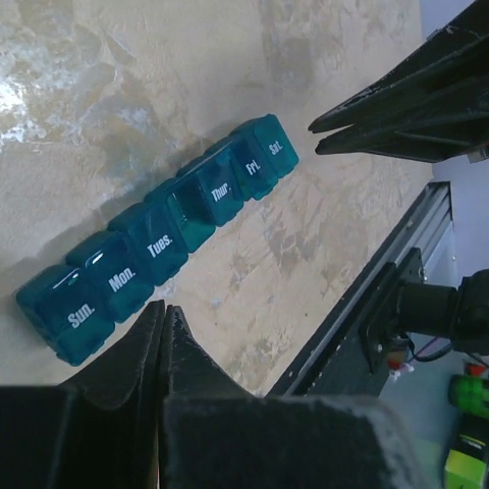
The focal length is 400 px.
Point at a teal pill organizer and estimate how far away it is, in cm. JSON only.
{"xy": [147, 223], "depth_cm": 20.1}
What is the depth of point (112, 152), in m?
0.211
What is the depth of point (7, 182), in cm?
17.4
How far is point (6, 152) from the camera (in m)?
0.173
